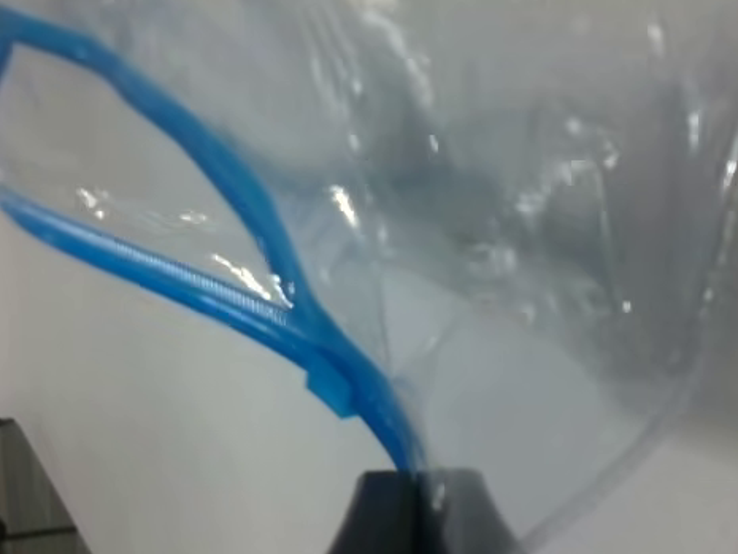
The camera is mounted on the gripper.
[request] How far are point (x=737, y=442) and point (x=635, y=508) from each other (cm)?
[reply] 2.3 cm or so.
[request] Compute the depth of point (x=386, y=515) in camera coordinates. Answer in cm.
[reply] 10.1 cm.
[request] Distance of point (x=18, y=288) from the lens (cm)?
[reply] Point (x=18, y=288) sits about 41.2 cm away.
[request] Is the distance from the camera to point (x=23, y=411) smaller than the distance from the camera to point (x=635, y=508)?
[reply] No
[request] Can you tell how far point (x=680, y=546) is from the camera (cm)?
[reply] It's roughly 13.2 cm from the lens.
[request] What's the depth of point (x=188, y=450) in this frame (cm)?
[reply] 28.4 cm.
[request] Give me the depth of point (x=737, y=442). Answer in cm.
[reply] 12.1 cm.
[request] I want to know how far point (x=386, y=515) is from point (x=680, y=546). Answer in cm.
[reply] That's roughly 5.2 cm.
